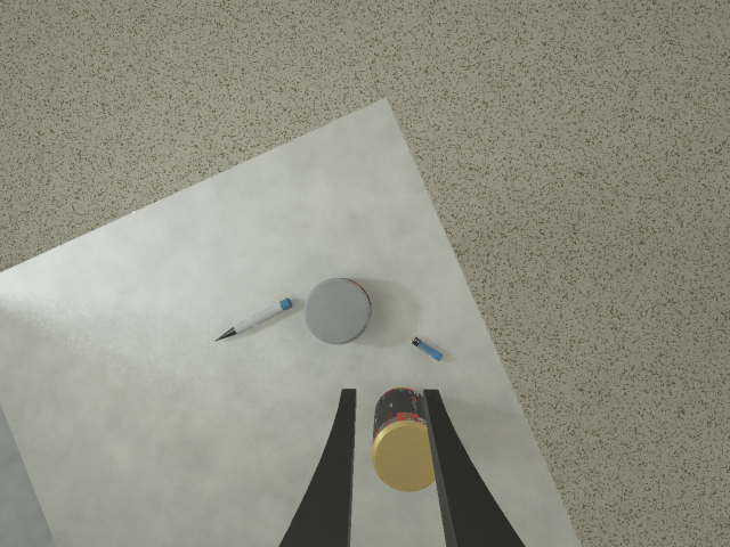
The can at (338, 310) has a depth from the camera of seventeen inches.
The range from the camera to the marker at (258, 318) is eighteen inches.
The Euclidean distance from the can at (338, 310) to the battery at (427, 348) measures five inches.
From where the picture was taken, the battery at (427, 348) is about seventeen inches away.
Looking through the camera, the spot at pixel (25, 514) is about eighteen inches away.
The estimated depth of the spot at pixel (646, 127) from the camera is forty-seven inches.
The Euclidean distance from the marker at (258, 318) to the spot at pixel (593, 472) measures fifty-four inches.
